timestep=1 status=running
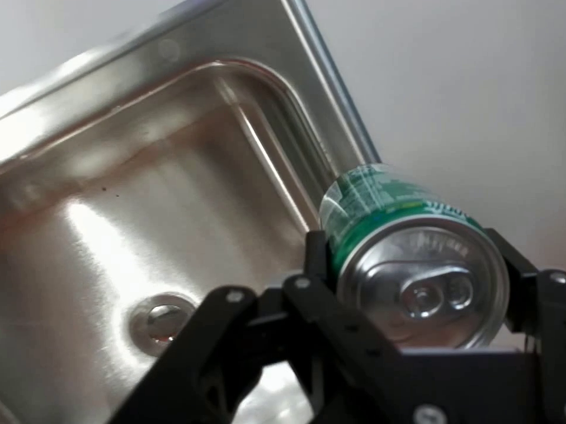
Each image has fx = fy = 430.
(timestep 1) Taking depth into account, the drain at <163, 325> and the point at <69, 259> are 77 millimeters apart.
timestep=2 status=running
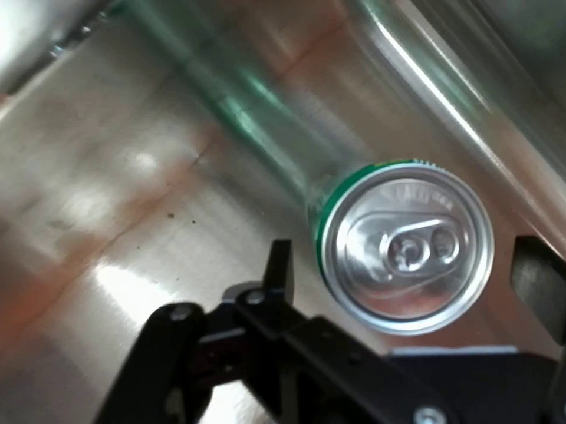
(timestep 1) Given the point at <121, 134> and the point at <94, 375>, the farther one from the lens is the point at <94, 375>.
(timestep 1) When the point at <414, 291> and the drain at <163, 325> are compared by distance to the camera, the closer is the point at <414, 291>.
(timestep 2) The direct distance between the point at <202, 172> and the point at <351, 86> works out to 82 millimeters.
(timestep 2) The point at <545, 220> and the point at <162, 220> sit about 192 millimeters from each other.
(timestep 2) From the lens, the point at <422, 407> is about 70 millimeters away.
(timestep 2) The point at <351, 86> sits 206 millimeters from the camera.
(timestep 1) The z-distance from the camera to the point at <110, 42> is 265 millimeters.
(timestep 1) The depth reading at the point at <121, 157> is 287 millimeters.
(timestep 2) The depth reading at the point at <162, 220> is 211 millimeters.
